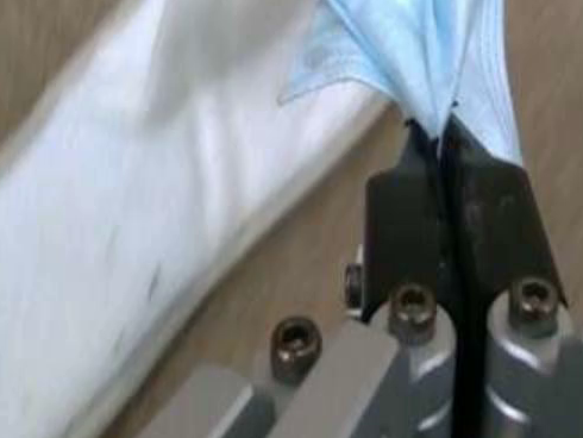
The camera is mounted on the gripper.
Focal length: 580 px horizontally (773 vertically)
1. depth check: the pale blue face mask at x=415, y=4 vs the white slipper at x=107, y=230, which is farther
The white slipper
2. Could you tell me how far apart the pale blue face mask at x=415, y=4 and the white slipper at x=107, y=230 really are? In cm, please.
15.0 cm
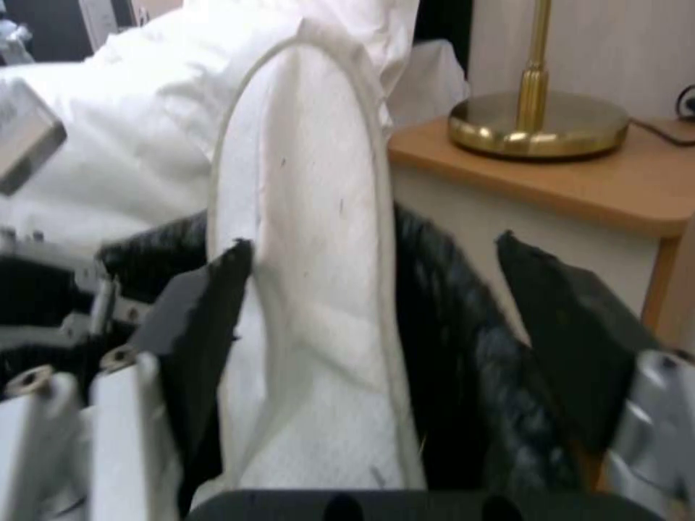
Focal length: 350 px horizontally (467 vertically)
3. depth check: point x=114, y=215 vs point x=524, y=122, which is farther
Point x=524, y=122
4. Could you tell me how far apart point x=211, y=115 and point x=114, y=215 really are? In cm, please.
14.2 cm
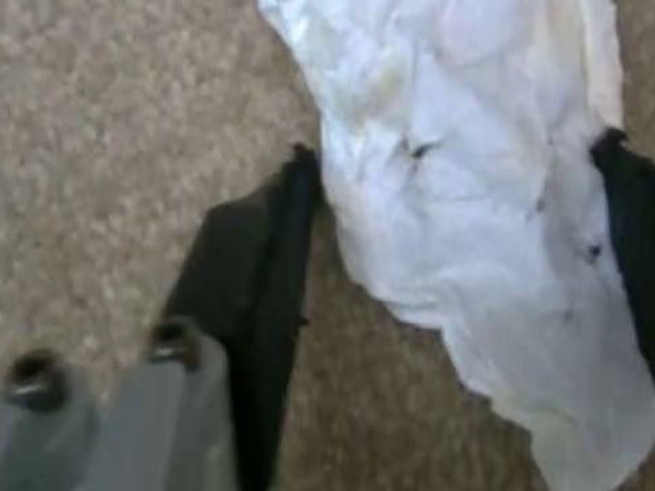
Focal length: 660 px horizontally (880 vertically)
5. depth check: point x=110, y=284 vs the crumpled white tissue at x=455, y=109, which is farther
Point x=110, y=284
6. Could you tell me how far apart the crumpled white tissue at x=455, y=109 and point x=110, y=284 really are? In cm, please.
7.2 cm
